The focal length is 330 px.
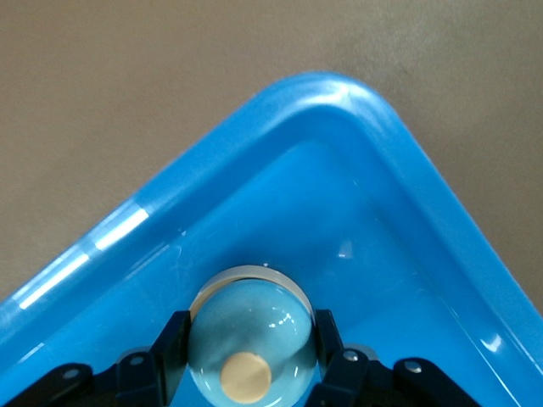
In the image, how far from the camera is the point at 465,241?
0.421 ft

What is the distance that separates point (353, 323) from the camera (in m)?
0.166

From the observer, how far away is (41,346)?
0.169 meters

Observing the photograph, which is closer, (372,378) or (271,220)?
(372,378)

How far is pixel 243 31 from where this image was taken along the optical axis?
0.498 ft

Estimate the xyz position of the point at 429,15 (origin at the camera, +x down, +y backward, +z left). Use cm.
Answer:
(-8.6, -14.8, -7.1)

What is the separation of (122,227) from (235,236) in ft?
0.173

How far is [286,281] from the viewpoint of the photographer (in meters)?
0.153

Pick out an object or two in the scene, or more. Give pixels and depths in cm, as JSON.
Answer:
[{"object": "light-blue bell", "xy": [250, 332], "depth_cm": 12.8}]

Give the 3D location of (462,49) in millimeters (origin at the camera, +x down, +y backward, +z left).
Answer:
(-72, -150, -87)

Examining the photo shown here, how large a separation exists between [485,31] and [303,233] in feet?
0.410

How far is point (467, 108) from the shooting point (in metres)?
0.153

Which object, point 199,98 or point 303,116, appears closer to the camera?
point 303,116

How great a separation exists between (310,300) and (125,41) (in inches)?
6.07

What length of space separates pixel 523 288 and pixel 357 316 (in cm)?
8.4

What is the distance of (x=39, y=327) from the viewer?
148 millimetres

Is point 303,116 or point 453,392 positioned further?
point 303,116

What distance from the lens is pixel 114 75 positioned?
0.155m
